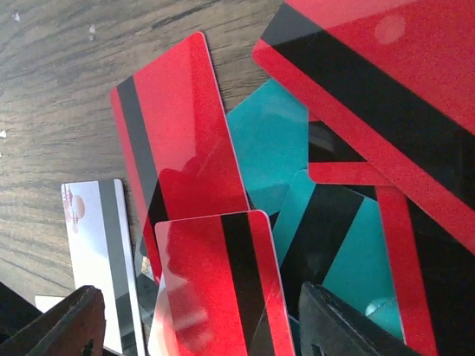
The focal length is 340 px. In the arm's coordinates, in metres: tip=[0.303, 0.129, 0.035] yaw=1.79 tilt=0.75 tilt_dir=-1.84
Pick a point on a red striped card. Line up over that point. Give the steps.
Red striped card: pixel (219, 313)
Spot straight below the gripper: (229, 290)
Offset right in the picture ≈ -0.004 m
Offset up in the picture ≈ -0.008 m
Picture right, in the arm's axes = (cos(yaw), sin(yaw)) = (cos(1.79), sin(1.79)) = (-0.217, 0.976)
Picture up, in the arm's axes = (-sin(yaw), cos(yaw)) = (-0.976, -0.217)
Move = offset right × picture right + offset up × picture up = -0.004 × (-0.217, 0.976) + (-0.008) × (-0.976, -0.217) = (0.009, -0.002) m
Goal = tip + move = (0.303, 0.129) + (0.009, -0.002) = (0.312, 0.127) m
Length of the move = √(0.009² + (-0.002)²) = 0.009 m
Lined up to begin with (within 0.02 m)? 0.009 < 0.02, so yes
